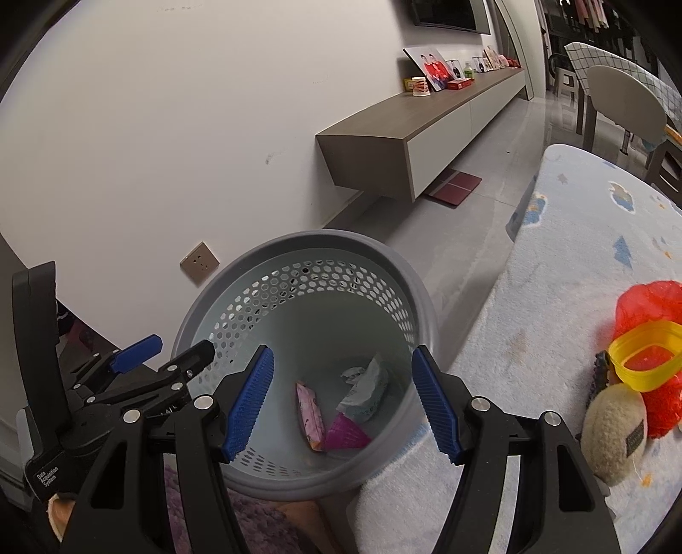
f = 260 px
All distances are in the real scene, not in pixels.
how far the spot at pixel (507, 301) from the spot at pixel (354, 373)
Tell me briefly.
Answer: 28.0 cm
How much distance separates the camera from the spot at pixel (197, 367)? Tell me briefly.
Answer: The spot at pixel (197, 367) sits about 15.3 cm away.
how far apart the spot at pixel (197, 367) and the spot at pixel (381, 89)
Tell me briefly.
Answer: Approximately 111.0 cm.
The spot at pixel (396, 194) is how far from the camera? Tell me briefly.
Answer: 71.9 cm from the camera.
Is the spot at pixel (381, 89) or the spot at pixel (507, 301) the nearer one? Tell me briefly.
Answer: The spot at pixel (507, 301) is closer to the camera.
